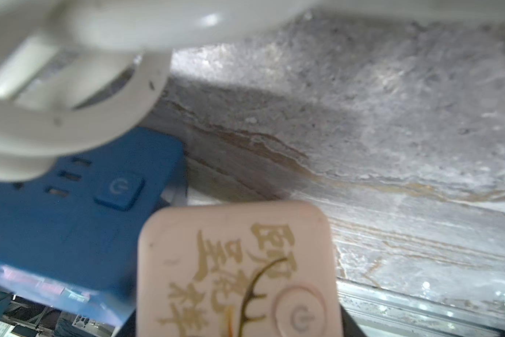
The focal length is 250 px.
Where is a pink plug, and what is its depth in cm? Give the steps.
Position in the image: (236, 290)
Edges: (137, 294), (337, 294)
Size in the image = 337 - 137 = 200 px
Actual size ≈ 5.4 cm
Distance = focal length · actual size / size in the image = 250 · 5.4 / 200 = 6.8 cm
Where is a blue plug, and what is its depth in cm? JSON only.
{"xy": [53, 222], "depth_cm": 7.5}
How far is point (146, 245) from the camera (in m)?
0.067
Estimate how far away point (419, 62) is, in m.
0.065
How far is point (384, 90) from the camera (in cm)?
7.2
